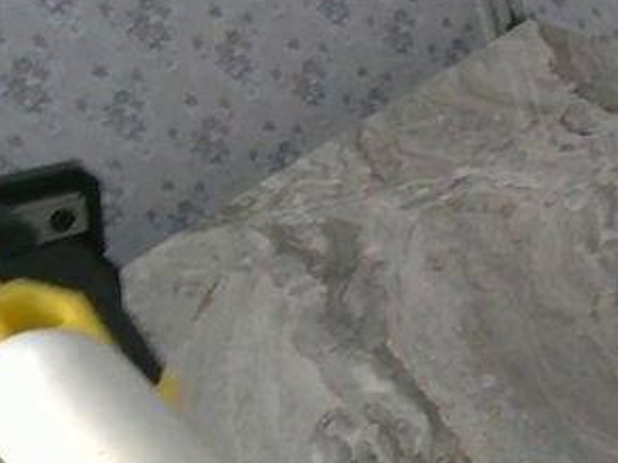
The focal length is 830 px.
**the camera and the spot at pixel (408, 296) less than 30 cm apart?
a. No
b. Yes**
a. No

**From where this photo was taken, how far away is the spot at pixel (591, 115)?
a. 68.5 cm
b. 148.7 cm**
a. 68.5 cm

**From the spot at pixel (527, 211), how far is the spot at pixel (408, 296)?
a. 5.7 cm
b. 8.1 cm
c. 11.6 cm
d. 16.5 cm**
c. 11.6 cm

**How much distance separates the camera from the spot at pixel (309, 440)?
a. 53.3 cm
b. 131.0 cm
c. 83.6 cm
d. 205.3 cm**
a. 53.3 cm

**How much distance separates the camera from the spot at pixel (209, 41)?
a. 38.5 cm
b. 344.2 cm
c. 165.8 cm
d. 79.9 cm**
d. 79.9 cm

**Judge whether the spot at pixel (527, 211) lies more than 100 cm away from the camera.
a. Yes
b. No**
b. No

